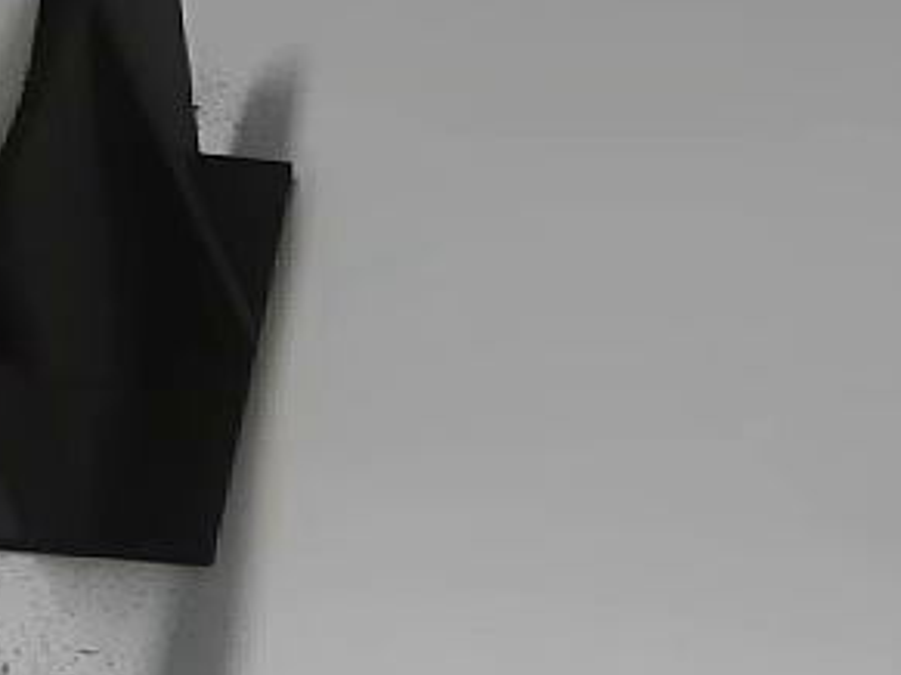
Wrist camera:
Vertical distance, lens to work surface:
33.9 cm
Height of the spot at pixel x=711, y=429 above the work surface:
0.0 cm
